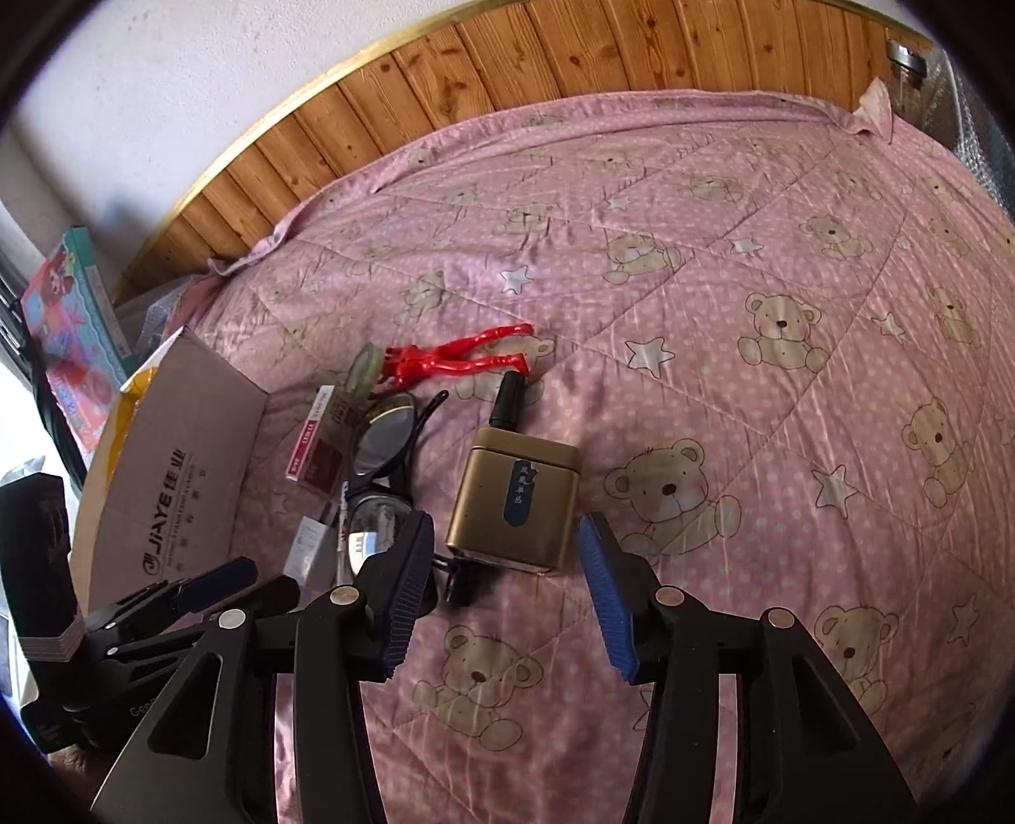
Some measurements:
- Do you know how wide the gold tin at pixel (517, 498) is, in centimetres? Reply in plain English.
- The span of the gold tin at pixel (517, 498) from edge to edge is 4.6 centimetres.
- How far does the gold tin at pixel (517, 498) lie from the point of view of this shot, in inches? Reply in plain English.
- Looking through the camera, the gold tin at pixel (517, 498) is about 5.9 inches away.
